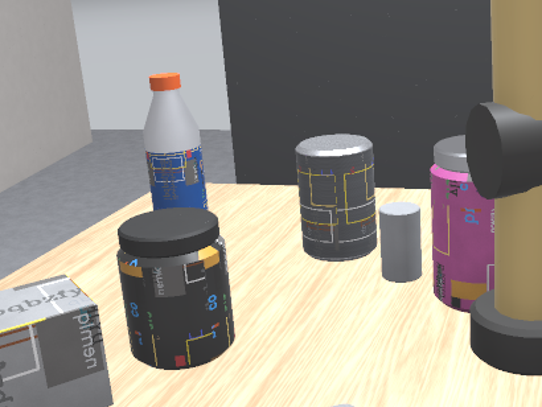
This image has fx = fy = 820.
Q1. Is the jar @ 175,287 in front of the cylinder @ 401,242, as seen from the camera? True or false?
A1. true

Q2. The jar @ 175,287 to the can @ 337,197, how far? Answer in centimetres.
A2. 23.0

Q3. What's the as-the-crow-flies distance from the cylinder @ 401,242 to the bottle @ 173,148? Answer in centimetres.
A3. 24.7

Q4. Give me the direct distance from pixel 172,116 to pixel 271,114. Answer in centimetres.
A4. 50.3

